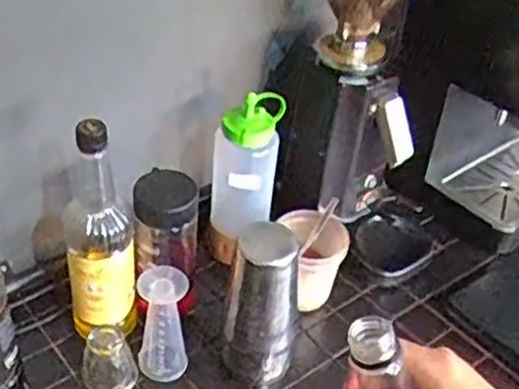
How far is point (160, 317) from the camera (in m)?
0.727
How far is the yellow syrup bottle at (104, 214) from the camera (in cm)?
75.0
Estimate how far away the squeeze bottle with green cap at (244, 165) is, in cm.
85.9
